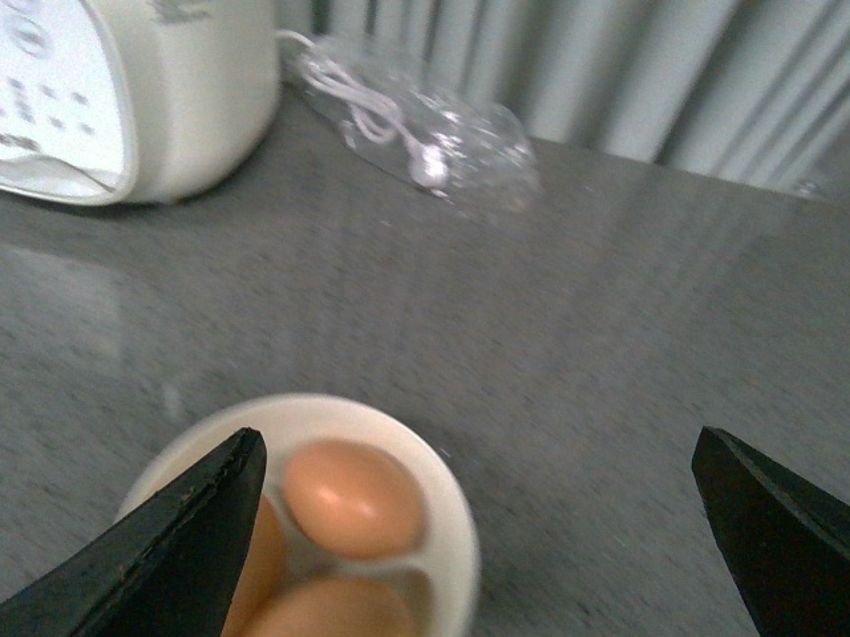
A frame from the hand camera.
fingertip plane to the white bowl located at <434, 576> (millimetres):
44
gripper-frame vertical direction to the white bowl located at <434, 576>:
down
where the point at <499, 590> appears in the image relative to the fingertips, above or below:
below
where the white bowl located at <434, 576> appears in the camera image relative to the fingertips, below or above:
below
